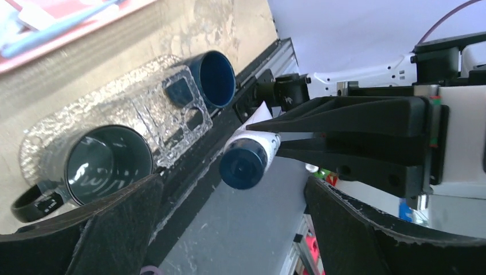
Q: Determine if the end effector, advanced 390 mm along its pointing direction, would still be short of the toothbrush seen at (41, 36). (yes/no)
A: No.
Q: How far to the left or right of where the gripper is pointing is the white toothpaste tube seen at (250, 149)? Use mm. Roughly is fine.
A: Right: 10 mm.
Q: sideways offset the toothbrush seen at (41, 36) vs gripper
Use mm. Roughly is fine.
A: Left: 208 mm.
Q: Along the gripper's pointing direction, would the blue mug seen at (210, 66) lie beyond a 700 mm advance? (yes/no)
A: No.
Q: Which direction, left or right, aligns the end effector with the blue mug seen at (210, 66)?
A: Left.
